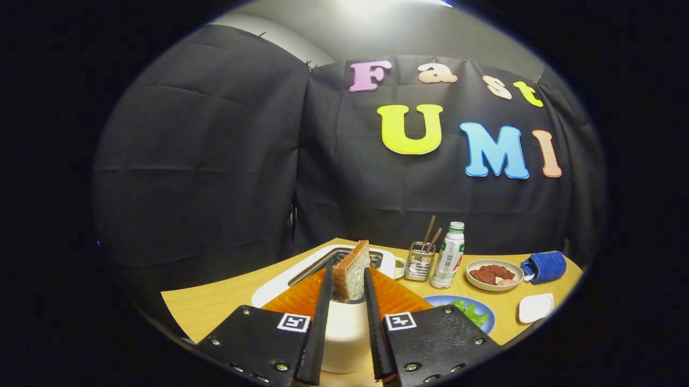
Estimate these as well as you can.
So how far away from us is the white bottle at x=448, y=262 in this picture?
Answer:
0.337 meters
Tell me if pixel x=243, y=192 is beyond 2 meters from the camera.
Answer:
no
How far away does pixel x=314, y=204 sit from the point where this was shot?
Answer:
0.889 meters
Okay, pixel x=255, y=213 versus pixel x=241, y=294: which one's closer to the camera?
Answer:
pixel x=241, y=294
